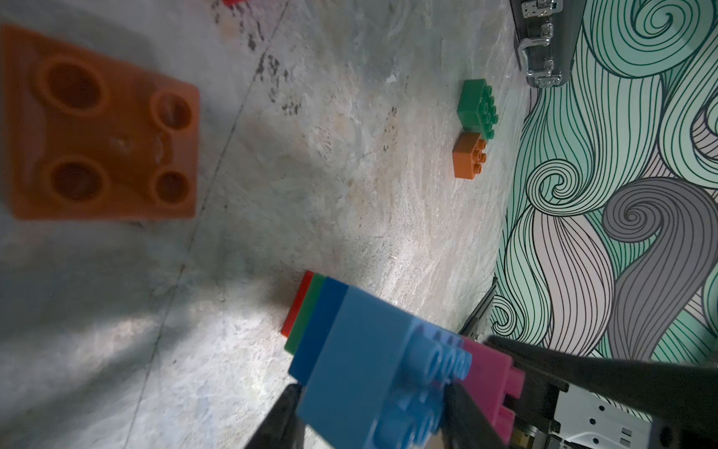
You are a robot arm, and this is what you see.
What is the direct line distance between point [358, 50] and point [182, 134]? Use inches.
about 4.4 in
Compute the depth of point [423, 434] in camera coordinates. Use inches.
about 2.9 in
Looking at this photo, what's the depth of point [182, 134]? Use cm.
about 7.2 cm
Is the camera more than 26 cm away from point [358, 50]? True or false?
false
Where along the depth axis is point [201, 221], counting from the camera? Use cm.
about 10.2 cm
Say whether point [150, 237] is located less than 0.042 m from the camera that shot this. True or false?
false
